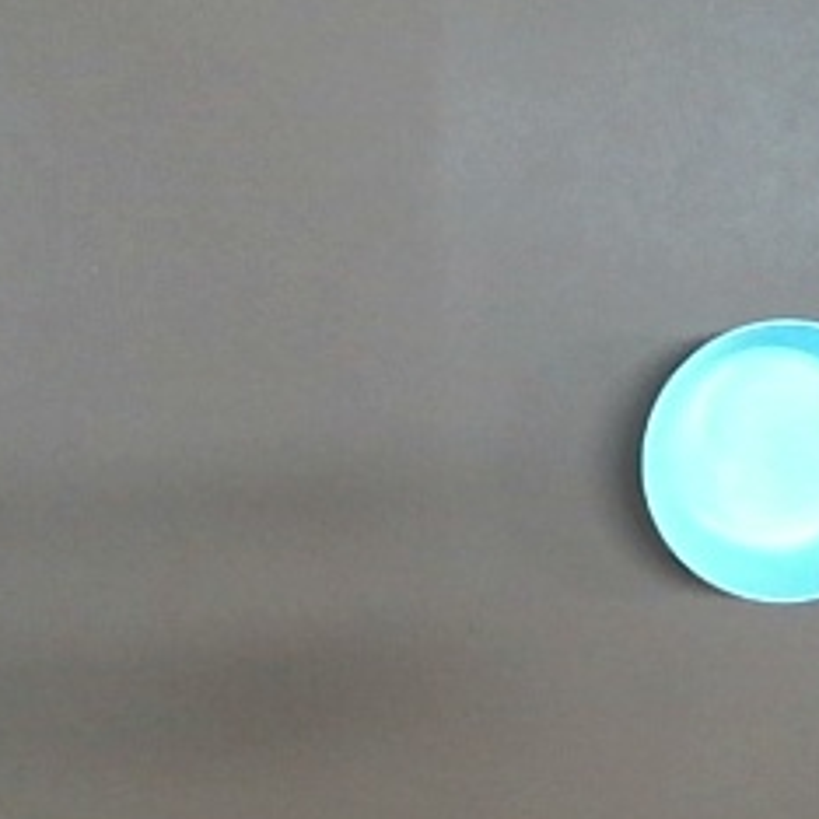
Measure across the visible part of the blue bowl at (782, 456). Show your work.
Actual size ≈ 12.2 cm
Edges: (784, 320), (784, 600)
Apparent size = 600 - 320 = 280 px
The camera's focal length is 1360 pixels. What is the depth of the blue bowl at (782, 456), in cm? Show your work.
Depth = focal length × actual size / apparent size = 1360 × 12.2 / 280 = 59.3 cm
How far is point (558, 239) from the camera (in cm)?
60.5
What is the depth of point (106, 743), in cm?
63.2
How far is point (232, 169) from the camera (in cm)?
60.5
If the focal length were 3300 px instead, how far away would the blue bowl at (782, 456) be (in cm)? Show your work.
Depth = focal length × actual size / apparent size = 3300 × 12.2 / 280 = 143.8 cm
